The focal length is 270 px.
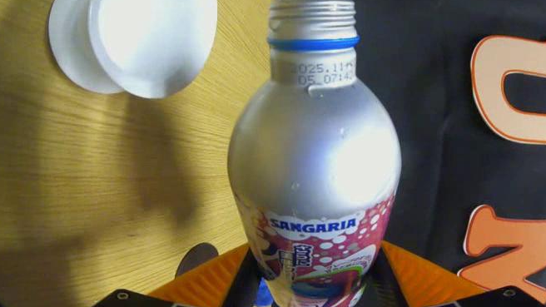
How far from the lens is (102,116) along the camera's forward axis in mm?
151

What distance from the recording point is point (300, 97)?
0.225ft

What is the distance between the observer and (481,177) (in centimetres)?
34.3

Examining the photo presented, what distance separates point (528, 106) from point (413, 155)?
0.859ft

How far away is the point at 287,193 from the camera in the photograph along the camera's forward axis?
0.069 m

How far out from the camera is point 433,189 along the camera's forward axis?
0.380m

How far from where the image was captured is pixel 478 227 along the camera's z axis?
331 mm

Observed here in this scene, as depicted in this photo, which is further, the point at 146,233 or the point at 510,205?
the point at 510,205

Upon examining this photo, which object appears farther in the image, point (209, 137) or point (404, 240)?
point (404, 240)

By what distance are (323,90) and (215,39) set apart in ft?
0.712

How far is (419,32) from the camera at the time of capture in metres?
0.409

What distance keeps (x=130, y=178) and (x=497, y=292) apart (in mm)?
224

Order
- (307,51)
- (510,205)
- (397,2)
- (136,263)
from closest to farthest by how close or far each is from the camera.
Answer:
1. (307,51)
2. (136,263)
3. (510,205)
4. (397,2)

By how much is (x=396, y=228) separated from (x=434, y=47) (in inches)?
15.28

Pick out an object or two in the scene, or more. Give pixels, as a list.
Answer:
- silver water bottle [314, 154]
- teacup [152, 17]

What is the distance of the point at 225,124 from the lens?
11.49 inches

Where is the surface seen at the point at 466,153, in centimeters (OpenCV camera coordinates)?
(32.0, 0.8, 36.0)

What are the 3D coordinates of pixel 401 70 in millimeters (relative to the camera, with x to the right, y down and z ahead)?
(233, -171, 424)
